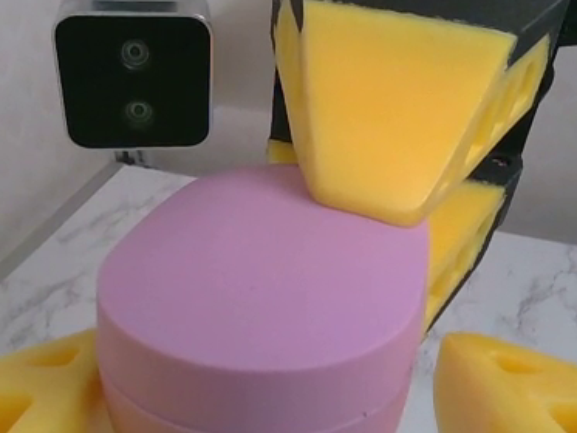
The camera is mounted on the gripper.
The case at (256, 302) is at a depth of 0.068m.
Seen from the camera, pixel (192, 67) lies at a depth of 0.162m.
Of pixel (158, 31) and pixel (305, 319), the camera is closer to pixel (305, 319).
